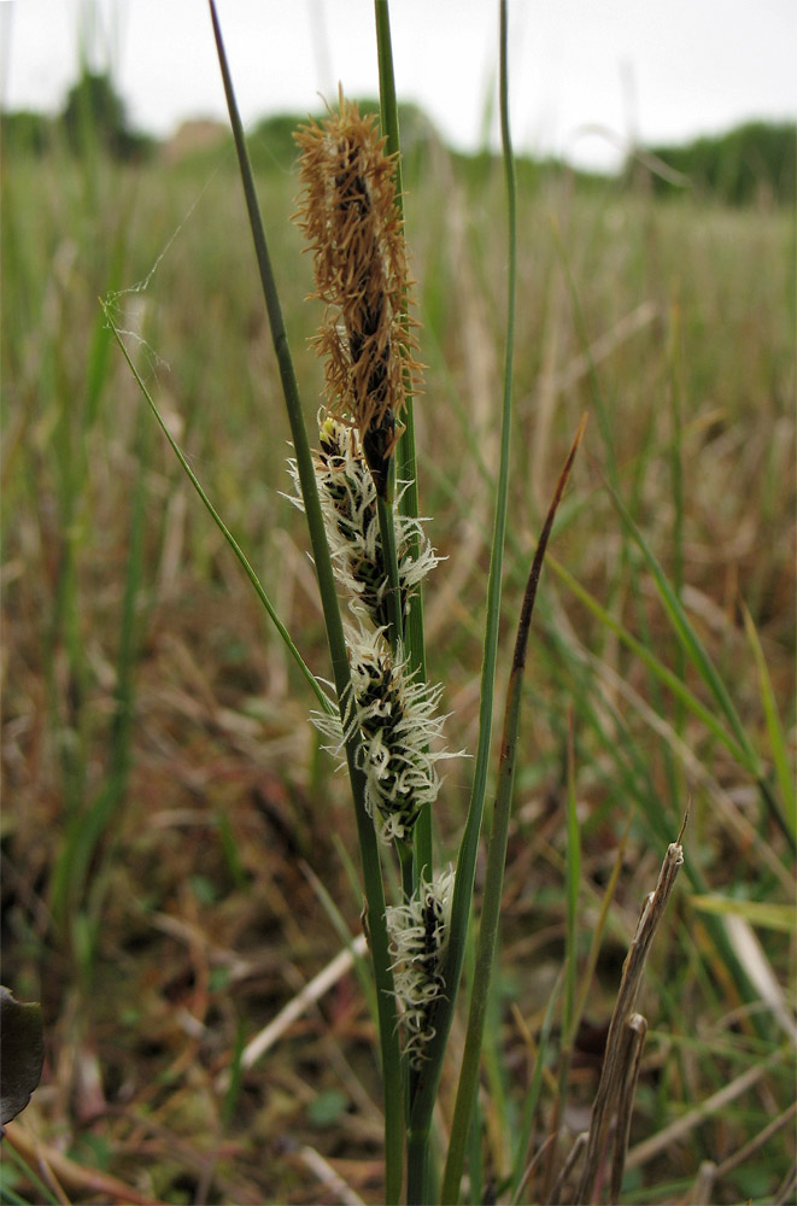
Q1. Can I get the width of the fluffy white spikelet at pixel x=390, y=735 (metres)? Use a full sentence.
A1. Side to side, the width of the fluffy white spikelet at pixel x=390, y=735 is about 0.009 metres.

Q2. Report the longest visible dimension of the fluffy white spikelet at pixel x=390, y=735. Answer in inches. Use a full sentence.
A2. Taking its longest dimension, the fluffy white spikelet at pixel x=390, y=735 measures about 0.7 inches.

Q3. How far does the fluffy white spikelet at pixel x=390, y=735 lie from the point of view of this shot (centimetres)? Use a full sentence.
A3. From the viewpoint of this photo, the fluffy white spikelet at pixel x=390, y=735 is 9.0 centimetres away.

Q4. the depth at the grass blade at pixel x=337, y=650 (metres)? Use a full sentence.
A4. The grass blade at pixel x=337, y=650 lies at roughly 0.087 metres from the camera.

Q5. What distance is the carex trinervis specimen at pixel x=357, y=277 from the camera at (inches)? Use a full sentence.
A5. Along the camera's viewing axis, the carex trinervis specimen at pixel x=357, y=277 is 3.1 inches out.

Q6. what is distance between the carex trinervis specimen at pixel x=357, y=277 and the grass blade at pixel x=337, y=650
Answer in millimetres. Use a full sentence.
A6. The straight-line distance between the carex trinervis specimen at pixel x=357, y=277 and the grass blade at pixel x=337, y=650 is 27 millimetres.

